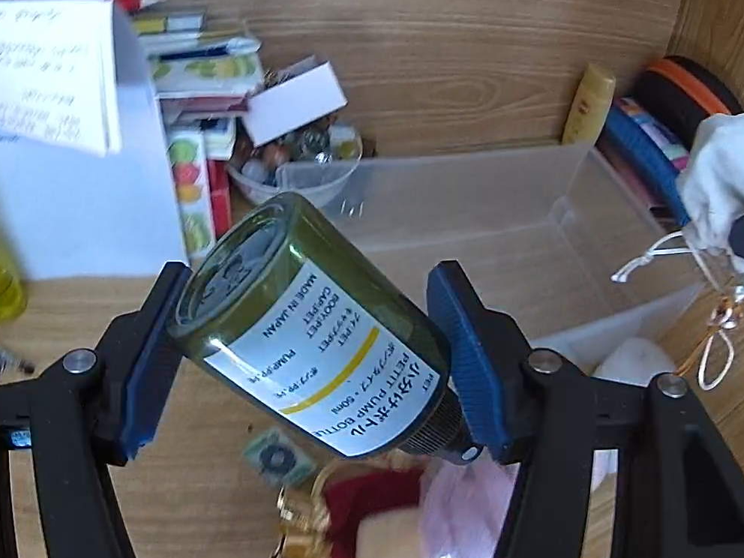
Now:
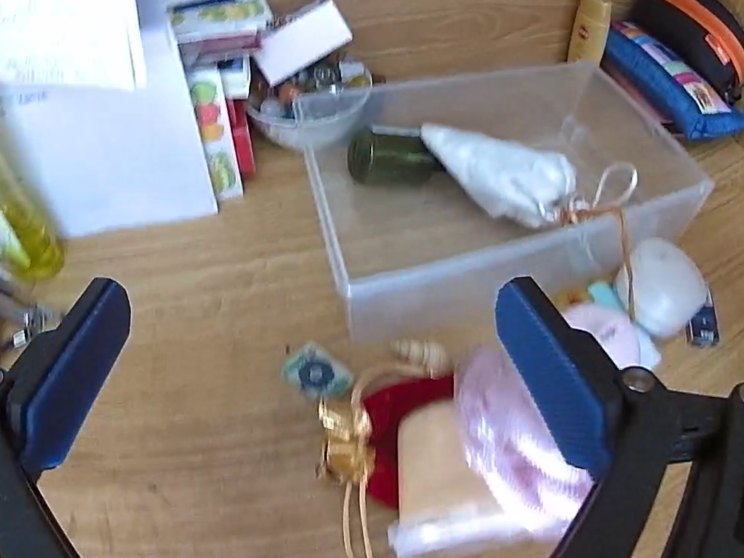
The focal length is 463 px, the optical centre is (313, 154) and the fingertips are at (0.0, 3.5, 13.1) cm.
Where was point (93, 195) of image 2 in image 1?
[61, 241]
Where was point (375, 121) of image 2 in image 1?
[360, 195]
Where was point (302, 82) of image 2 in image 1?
[288, 143]
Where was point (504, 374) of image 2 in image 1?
[473, 491]
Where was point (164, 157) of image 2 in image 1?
[136, 214]
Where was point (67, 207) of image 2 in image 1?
[34, 248]
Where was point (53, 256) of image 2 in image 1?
[15, 297]
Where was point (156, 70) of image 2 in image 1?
[132, 128]
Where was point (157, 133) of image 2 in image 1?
[130, 190]
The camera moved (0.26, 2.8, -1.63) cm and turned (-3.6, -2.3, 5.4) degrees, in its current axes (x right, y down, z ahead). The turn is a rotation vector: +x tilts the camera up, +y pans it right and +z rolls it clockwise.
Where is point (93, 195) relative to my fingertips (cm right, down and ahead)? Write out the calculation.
Match in image 1: (61, 241)
Lens distortion: too large to triangulate
Depth by eye ≈ 30.8 cm
Right of the camera ≈ -16.0 cm
Down from the camera ≈ 3.0 cm
From the fingertips = (right, down, depth) - fingertips = (-16.0, 3.0, 30.8) - (0.0, 3.5, 13.1) = (-16.0, -0.5, 17.7) cm
Would the fingertips close on that exact spot? no
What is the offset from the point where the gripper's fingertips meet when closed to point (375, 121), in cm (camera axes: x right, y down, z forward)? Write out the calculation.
Match in image 1: (360, 195)
Lens distortion: small
Without the rotation = (360, 195) rotated by (3.6, 2.3, -5.4) degrees = (381, 160)
Disparity in y = 160 - 121 = 39 px
Pixels from centre = 160 - 154 = 6 px
Depth = (focal length × move down - pixels from centre × move ahead) / disparity = (463 × 2.8 - 6 × (-1.63)) / 39 = (1296.4 - (-9.78)) / 39 = 1306.18 / 39 = 33.5 cm
Right of the camera = (x - centre x) × depth / focal length = (375 - 313) × 33.5 / 463 = 4.5 cm
Down from the camera = (y - centre y) × depth / focal length = (121 - 154) × 33.5 / 463 = -2.4 cm
From the fingertips = (right, down, depth) - fingertips = (4.5, -2.4, 33.5) - (0.0, 3.5, 13.1) = (4.5, -5.9, 20.4) cm
Would the fingertips close on that exact spot? no
